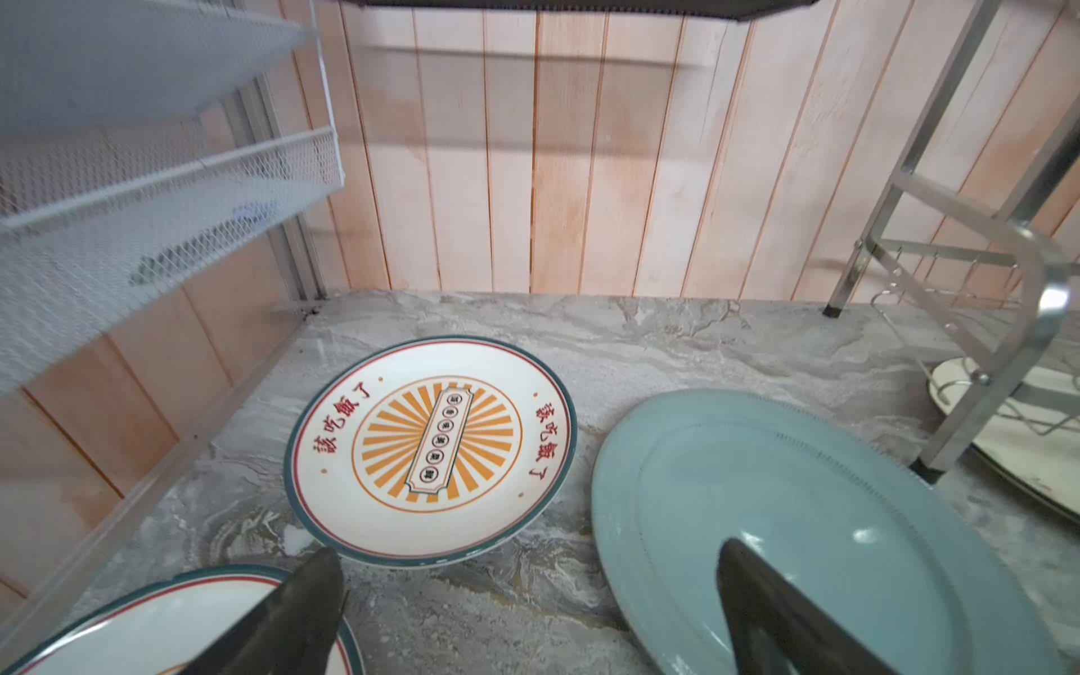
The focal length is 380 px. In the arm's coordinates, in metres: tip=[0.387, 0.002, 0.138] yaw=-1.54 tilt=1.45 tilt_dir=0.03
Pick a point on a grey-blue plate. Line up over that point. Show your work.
Grey-blue plate: at (778, 526)
Spot straight below the gripper: below the image
Gap right in the image ~ 0.162 m
Gap up in the image ~ 0.090 m
Image right, in the arm's axes = (cos(yaw), sin(yaw)) = (cos(-1.54), sin(-1.54)) = (0.031, -1.000)
Image up, in the arm's axes = (-sin(yaw), cos(yaw)) = (1.000, 0.031)
Move = gap right * image right + gap up * image up = 0.162 * (0.031, -1.000) + 0.090 * (1.000, 0.031) = (0.095, -0.159) m
Goal = tip + move = (0.387, 0.002) + (0.095, -0.159) = (0.482, -0.157) m
Length of the move = sqrt(0.095**2 + (-0.159)**2) = 0.185 m
Lined up to begin with (within 0.02 m)? 0.185 >= 0.02, so no
